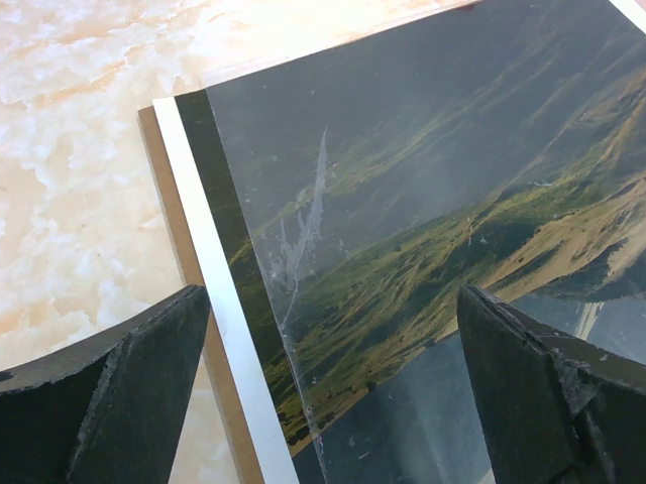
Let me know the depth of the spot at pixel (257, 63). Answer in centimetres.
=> roughly 27.0 cm
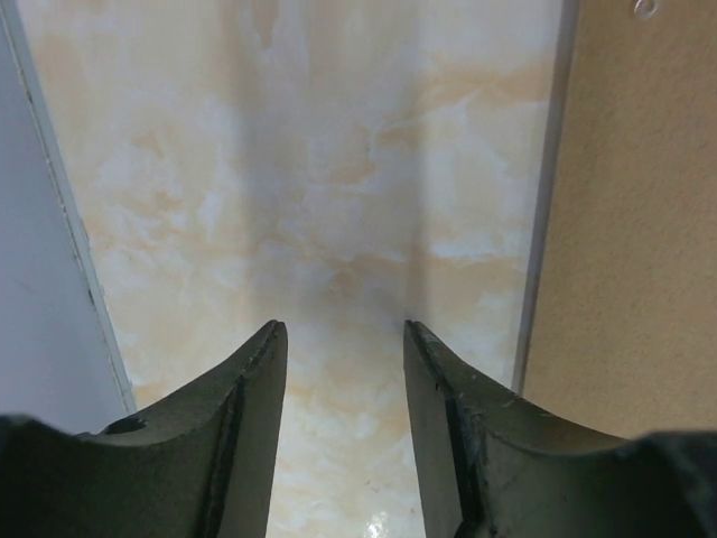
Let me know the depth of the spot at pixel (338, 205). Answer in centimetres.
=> roughly 14.1 cm
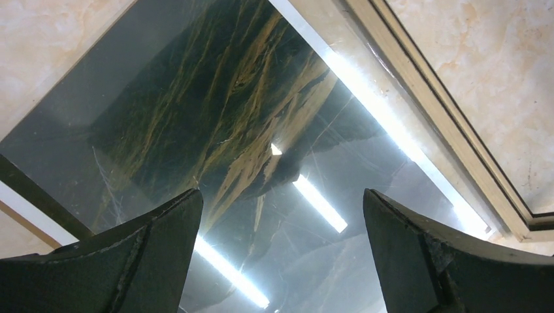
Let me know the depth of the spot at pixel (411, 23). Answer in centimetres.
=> roughly 27.0 cm
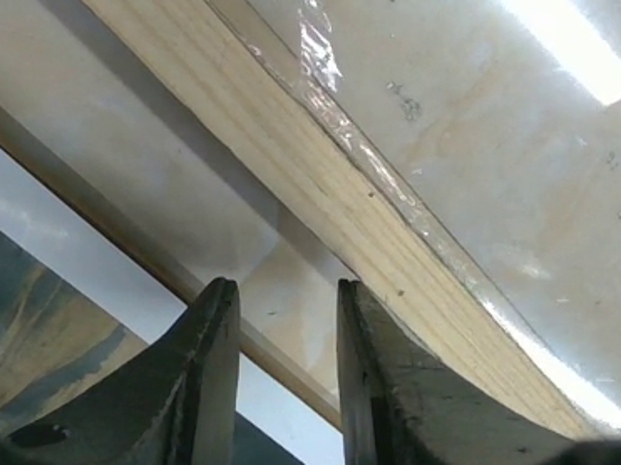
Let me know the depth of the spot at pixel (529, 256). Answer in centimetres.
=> roughly 17.6 cm
